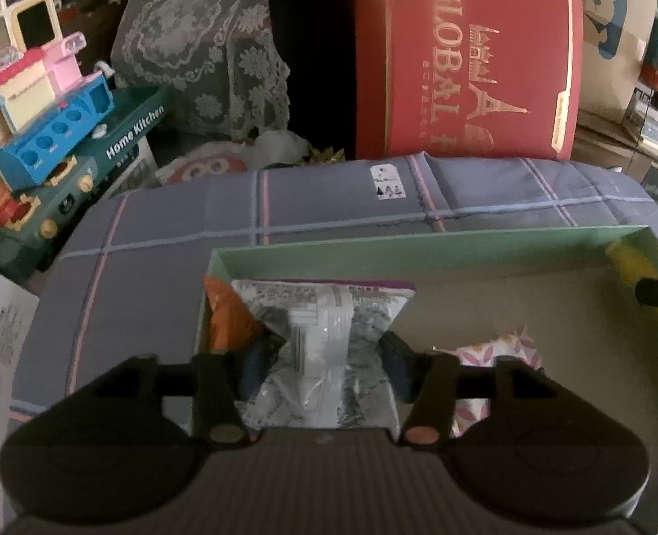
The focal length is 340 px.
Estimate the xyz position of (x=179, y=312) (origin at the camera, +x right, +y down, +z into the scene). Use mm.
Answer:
(-114, 35, 236)

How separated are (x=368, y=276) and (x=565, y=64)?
1.442ft

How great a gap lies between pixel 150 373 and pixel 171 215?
0.847ft

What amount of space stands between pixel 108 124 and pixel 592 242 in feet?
2.66

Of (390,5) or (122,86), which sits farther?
(122,86)

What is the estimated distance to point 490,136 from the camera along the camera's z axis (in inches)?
15.59

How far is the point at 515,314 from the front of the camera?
0.22 metres

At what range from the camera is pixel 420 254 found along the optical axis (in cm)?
20.8

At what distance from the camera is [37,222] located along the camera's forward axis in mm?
377

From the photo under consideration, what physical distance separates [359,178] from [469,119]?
0.670ft

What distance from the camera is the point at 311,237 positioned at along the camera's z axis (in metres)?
0.28

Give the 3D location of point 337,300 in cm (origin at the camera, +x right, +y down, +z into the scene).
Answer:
(0.3, 1.3, 12.8)

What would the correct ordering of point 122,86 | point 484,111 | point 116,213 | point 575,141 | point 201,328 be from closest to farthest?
point 201,328 < point 116,213 < point 484,111 < point 575,141 < point 122,86

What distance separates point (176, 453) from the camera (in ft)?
0.17

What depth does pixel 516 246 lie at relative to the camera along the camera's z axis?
0.700ft

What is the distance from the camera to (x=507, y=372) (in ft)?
0.27

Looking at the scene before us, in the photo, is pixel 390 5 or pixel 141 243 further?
pixel 390 5

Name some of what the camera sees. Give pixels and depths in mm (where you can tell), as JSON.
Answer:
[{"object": "red GLOBAL box", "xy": [467, 67], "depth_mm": 347}, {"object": "toy kitchen", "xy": [51, 125], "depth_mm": 423}, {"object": "orange packet", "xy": [226, 313], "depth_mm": 164}, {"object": "pink-patterned packet", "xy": [498, 350]}, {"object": "blue plaid cloth", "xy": [320, 206], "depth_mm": 299}, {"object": "shallow green tray", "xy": [409, 247], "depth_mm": 203}]
